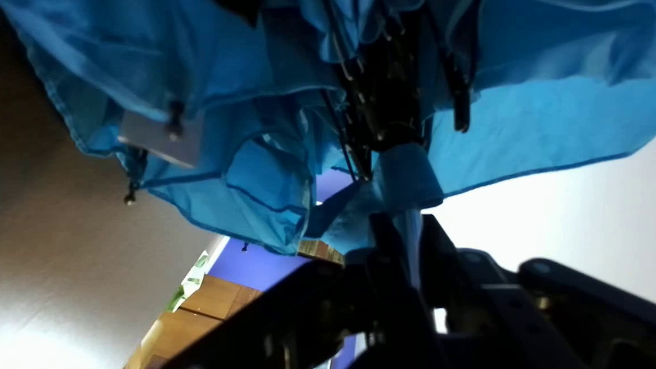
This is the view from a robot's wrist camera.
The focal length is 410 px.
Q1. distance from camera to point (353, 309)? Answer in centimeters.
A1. 12.1 centimeters

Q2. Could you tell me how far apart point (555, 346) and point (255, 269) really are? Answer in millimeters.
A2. 4880 millimeters

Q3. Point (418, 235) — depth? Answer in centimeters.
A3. 14.5 centimeters

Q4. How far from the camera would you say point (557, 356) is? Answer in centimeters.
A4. 7.6 centimeters

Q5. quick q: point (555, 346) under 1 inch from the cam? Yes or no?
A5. No

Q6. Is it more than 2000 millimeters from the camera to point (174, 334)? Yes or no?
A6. Yes

